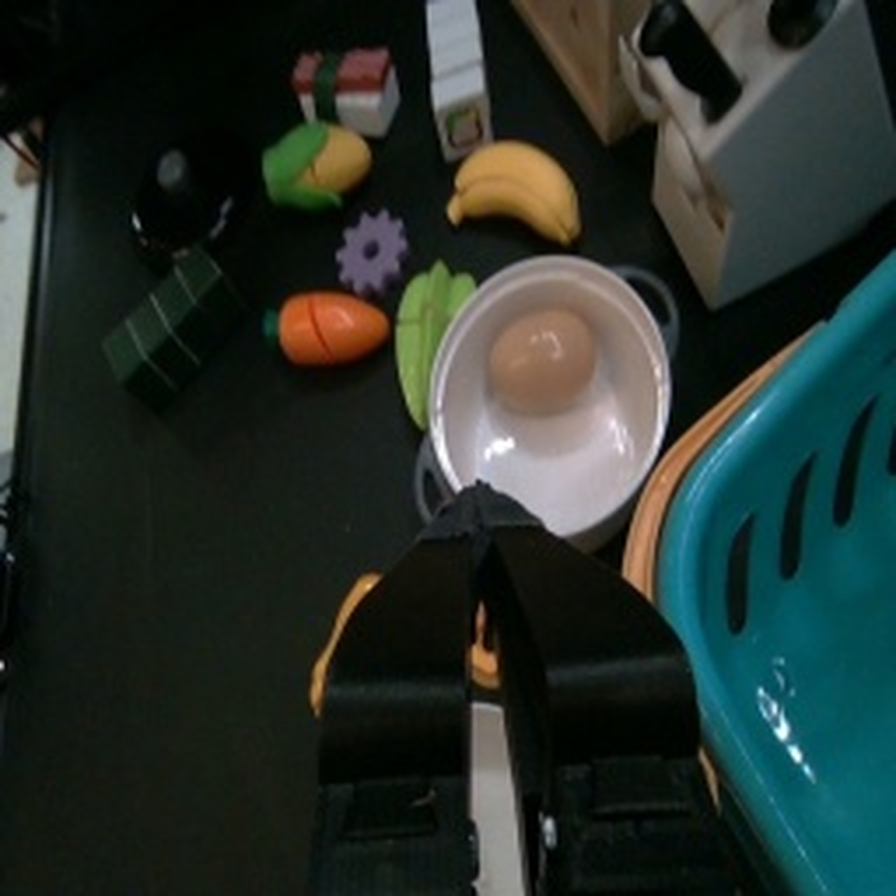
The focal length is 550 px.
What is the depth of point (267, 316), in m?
0.382
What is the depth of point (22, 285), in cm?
49.7
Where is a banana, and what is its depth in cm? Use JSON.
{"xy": [509, 180], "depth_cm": 36.8}
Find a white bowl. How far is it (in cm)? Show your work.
Position in the image: (579, 470)
Edge pixels: (442, 343), (664, 438)
Size in pixels = √((664 - 442)² + (438 - 343)²) = 241 px
Actual size ≈ 12.3 cm
Distance from the camera = focal length × actual size / size in pixels = 550 × 12.3 / 241 = 28.1 cm
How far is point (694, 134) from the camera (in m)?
0.257
